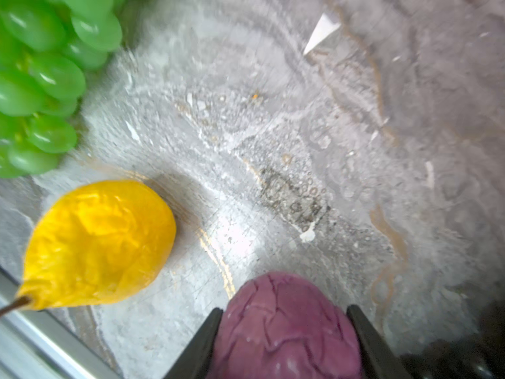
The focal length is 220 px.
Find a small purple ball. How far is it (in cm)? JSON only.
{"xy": [286, 347], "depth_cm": 6.3}
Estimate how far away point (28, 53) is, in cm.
9.8
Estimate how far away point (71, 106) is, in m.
0.118
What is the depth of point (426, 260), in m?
0.111
